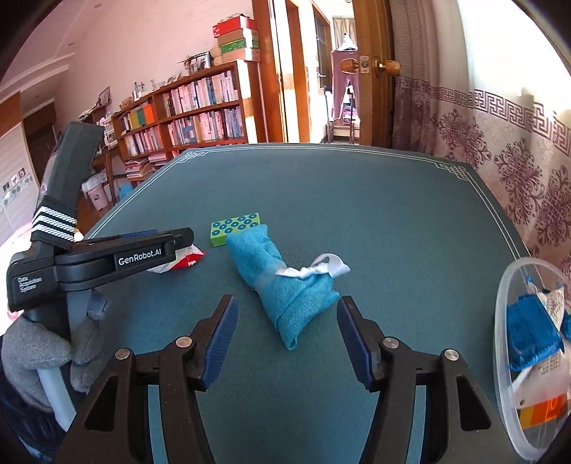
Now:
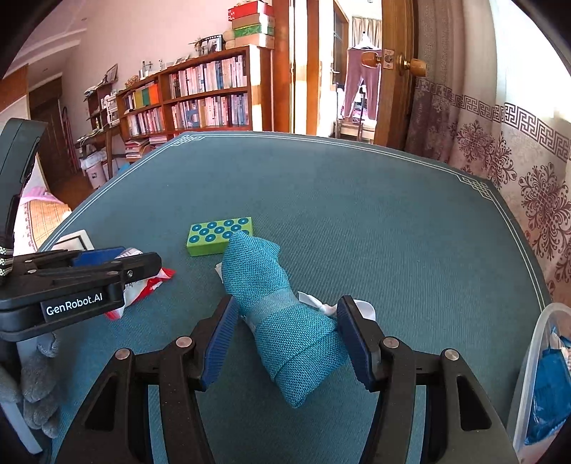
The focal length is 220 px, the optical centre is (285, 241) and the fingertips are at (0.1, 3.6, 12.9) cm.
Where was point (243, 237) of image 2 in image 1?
[253, 228]
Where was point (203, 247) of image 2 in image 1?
[223, 238]
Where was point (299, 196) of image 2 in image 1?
[294, 195]
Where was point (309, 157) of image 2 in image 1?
[302, 161]
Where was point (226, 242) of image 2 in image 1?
[240, 233]
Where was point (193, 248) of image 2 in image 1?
[216, 239]
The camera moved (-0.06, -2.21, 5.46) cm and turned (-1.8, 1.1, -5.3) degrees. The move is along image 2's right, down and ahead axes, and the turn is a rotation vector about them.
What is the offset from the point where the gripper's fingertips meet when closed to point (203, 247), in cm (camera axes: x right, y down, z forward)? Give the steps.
In image 1: (223, 238)
Lens distortion: small
Corrected for the turn = (223, 238) rotated by (1.8, -1.1, 5.3) degrees = (219, 225)
Parallax in y = 225 - 247 = -22 px
Pixels from centre = 225 - 241 = -16 px
Depth = (focal length * move down - pixels from centre * move ahead) / parallax = (220 * (-2.21) - (-16) * 5.46) / (-22) = (-486.2 - (-87.36)) / (-22) = -398.84 / (-22) = 18.1 cm
Right of the camera ≈ -7.1 cm
Down from the camera ≈ 0.6 cm
From the fingertips = (right, down, depth) - fingertips = (-7.1, 0.6, 18.1) - (0.1, 3.6, 12.9) = (-7.2, -3.0, 5.2) cm
Would closing now pinch that exact spot? no
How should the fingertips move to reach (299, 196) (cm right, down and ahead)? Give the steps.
In image 1: (294, 195)
Lens distortion: small
Corrected for the turn = (294, 195) rotated by (1.8, -1.1, 5.3) degrees = (294, 189)
Parallax in y = 189 - 196 = -7 px, too small to triangulate
Depth ≈ 25.3 cm
Right of the camera = (x - centre x) * depth / focal length = (299 - 285) * 25.3 / 220 = 1.6 cm
Down from the camera = (y - centre y) * depth / focal length = (196 - 241) * 25.3 / 220 = -5.2 cm
From the fingertips = (right, down, depth) - fingertips = (1.6, -5.2, 25.3) - (0.1, 3.6, 12.9) = (1.5, -8.8, 12.4) cm
Would closing now pinch that exact spot? no
